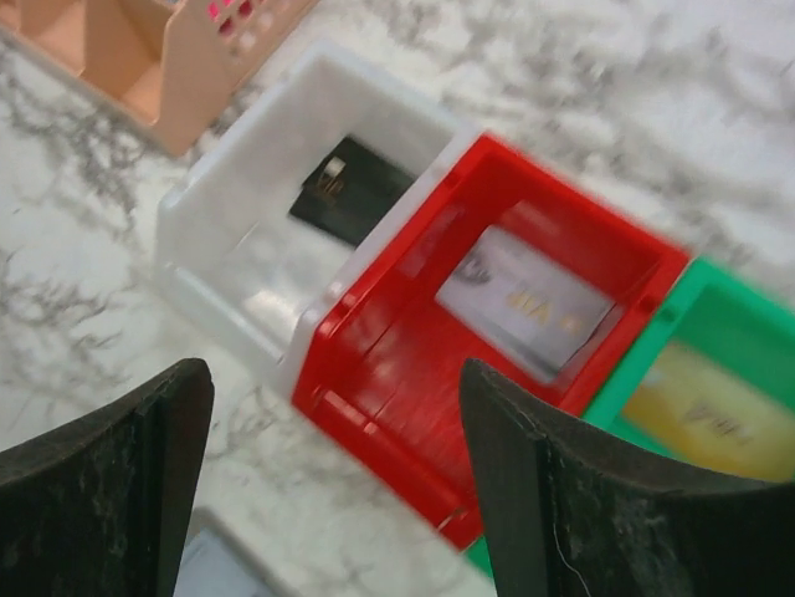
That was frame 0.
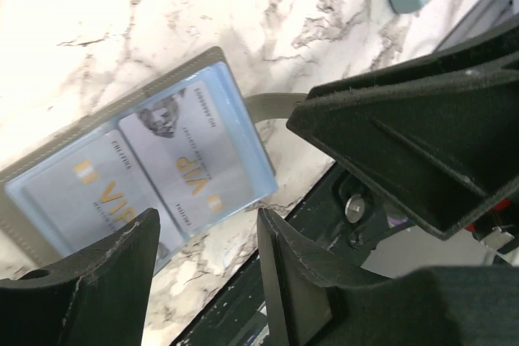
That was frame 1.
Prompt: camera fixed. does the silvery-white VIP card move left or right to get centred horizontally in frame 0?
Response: left

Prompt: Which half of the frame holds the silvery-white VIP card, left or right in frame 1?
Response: left

